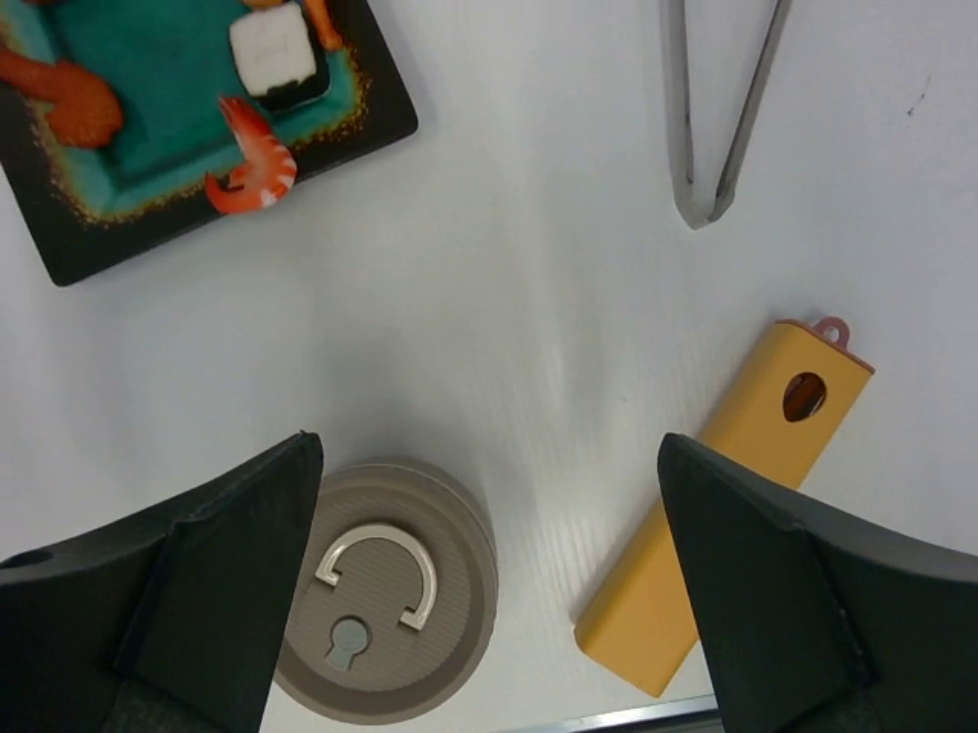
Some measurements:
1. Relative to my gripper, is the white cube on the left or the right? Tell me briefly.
Left, judging by the image.
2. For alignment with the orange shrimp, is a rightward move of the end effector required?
Nope.
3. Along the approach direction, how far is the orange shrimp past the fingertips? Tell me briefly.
Estimated 187 millimeters.
